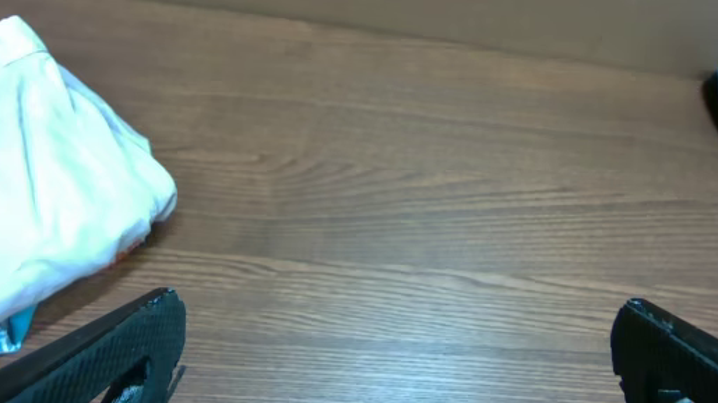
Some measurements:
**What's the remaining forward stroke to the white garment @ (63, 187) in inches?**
8.6 inches.

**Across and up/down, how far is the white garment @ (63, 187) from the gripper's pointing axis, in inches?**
Left: 10.0 inches, down: 3.8 inches.

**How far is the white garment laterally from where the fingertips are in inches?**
Left: 10.0 inches.

